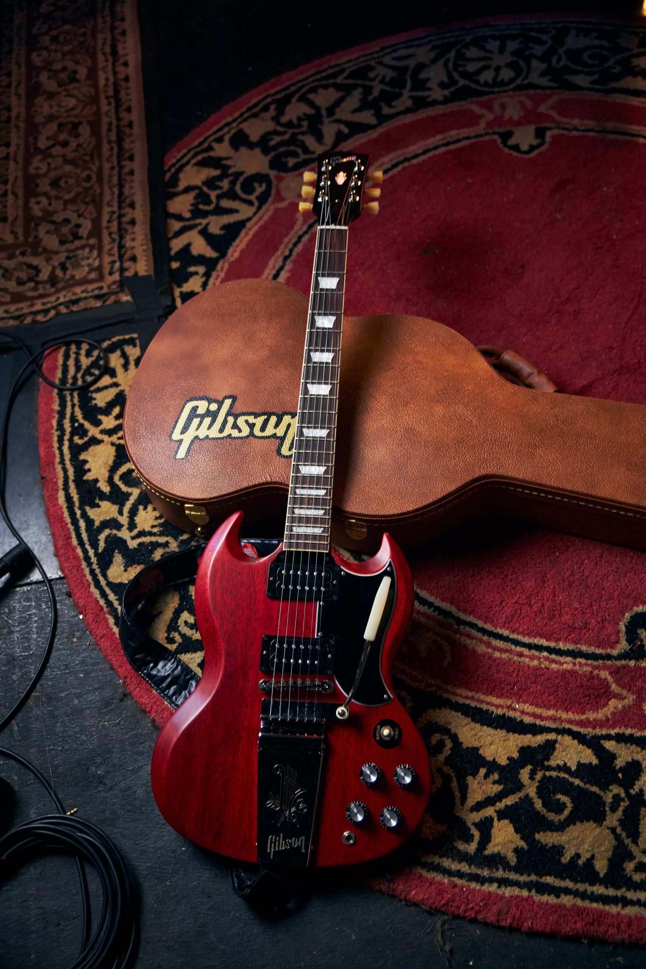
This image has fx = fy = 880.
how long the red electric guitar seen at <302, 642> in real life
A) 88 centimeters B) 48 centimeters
A

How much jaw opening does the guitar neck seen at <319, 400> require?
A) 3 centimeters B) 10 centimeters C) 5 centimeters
C

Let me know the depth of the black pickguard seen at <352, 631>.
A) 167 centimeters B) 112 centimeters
B

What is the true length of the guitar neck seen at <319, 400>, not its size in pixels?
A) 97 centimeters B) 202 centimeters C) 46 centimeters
C

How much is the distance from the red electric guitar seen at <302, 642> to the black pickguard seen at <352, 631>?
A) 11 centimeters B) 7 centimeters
B

